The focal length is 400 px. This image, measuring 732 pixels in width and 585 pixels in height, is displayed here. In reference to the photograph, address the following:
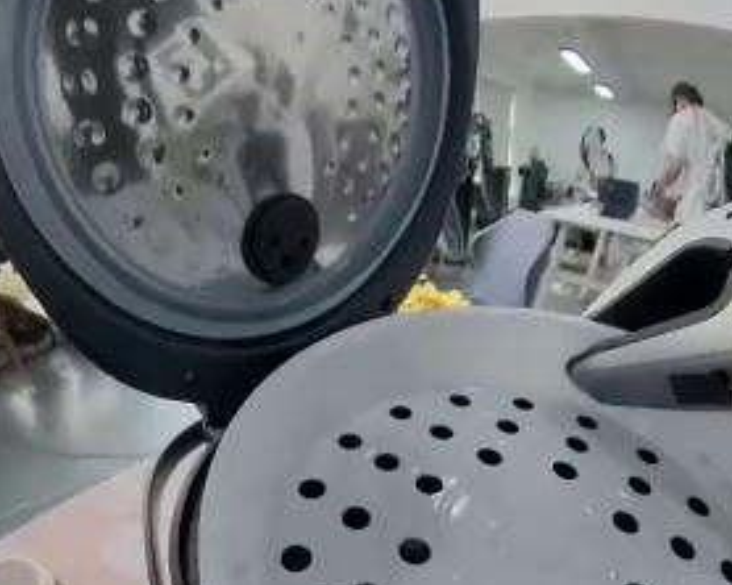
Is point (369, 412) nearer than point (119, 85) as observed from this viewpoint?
No

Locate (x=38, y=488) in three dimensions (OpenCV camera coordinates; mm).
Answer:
(-1261, 711, 1075)

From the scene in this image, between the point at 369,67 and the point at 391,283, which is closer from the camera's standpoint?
the point at 369,67

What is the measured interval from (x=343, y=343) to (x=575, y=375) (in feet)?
0.380

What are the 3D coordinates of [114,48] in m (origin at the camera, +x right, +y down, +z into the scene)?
(-0.077, -0.088, 0.115)

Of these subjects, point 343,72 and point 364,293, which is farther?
point 364,293

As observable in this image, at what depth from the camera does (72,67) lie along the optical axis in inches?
4.17

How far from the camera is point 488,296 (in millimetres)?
1745

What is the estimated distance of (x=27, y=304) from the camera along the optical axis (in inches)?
76.92

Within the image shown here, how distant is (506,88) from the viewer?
6.237m

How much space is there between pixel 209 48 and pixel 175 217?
69 mm

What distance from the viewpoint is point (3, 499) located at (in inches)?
38.88

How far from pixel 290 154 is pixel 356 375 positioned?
0.112 m

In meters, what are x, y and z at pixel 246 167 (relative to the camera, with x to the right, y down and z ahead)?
(-0.052, -0.059, 0.180)

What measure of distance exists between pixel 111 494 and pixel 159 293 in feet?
1.081

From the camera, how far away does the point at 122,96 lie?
4.89 inches

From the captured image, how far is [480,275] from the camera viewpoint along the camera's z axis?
1.808 metres

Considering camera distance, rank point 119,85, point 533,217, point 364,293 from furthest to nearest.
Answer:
point 533,217 > point 364,293 > point 119,85

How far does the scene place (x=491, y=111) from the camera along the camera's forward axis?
6.471 m

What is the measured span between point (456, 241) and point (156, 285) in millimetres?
2686

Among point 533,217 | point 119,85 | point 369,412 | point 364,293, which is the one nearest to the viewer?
point 119,85

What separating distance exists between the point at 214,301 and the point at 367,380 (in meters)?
0.084

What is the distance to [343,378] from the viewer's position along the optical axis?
19.1 cm
